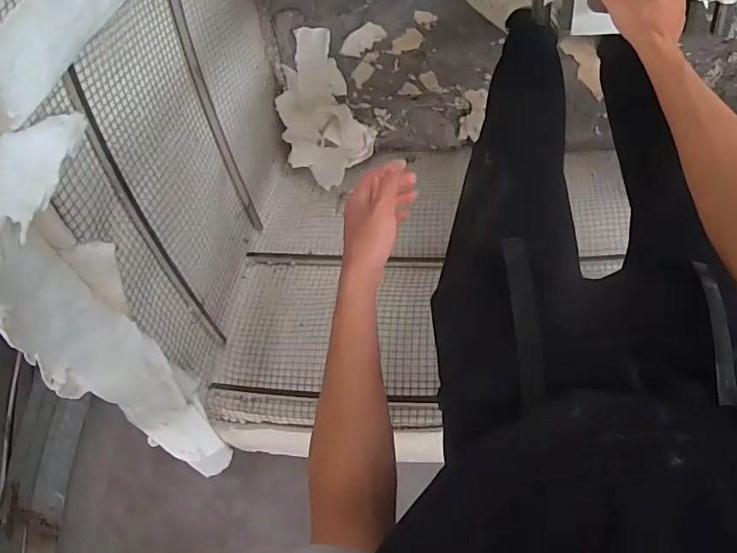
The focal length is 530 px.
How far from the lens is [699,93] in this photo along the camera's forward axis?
0.368m

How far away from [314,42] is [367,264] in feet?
2.405

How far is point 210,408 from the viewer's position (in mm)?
908

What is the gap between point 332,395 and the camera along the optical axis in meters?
0.480

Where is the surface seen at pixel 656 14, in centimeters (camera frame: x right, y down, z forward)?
(27.3, -26.0, 41.5)

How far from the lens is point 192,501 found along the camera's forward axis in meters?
1.819

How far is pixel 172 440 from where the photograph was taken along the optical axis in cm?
84.7

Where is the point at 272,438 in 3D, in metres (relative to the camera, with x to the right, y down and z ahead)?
(-0.187, 0.286, 0.908)

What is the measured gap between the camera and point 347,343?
501mm

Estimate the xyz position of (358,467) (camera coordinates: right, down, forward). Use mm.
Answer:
(-19, 161, 430)

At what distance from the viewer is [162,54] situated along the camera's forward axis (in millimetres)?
745

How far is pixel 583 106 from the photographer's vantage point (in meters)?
1.075

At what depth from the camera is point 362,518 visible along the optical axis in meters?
0.410
